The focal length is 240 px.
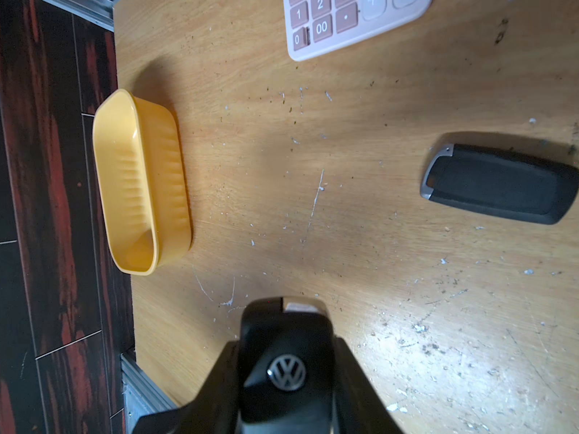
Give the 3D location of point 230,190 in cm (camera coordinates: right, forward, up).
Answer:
(-7.7, 31.5, 3.3)

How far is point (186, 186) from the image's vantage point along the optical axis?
1.199 feet

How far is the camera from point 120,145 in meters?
0.403

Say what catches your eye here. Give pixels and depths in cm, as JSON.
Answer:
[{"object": "black Volkswagen key", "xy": [286, 337], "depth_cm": 7.4}]

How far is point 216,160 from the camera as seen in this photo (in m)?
0.323

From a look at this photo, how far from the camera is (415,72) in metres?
0.189

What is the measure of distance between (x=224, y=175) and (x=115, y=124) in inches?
8.80

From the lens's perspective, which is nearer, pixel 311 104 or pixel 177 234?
pixel 311 104

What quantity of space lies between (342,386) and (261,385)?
0.025 m

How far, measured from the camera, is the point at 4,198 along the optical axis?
0.399 m

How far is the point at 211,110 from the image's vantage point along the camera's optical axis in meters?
0.317

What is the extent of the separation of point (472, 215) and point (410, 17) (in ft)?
0.459

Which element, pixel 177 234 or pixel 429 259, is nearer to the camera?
pixel 429 259

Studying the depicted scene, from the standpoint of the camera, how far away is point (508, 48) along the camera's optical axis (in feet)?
0.525

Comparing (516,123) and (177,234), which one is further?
(177,234)

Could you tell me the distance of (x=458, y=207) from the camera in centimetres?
17.3

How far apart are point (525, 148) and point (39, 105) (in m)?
0.681

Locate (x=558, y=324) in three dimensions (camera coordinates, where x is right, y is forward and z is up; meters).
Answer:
(0.170, 0.163, -0.064)
